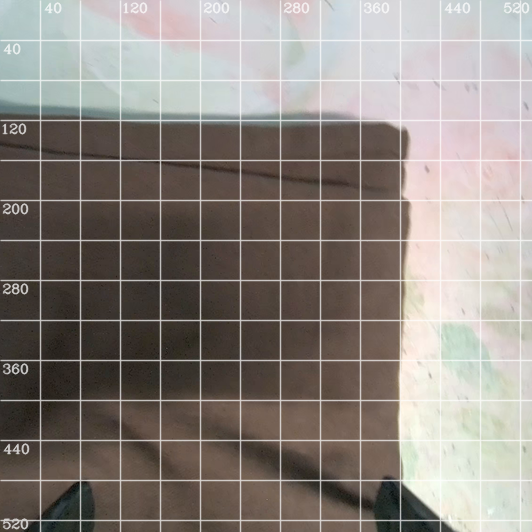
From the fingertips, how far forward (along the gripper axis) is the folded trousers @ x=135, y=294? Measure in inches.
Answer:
3.5 inches
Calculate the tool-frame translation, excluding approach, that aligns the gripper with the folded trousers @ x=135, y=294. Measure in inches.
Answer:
1.9 inches left and 0.8 inches up
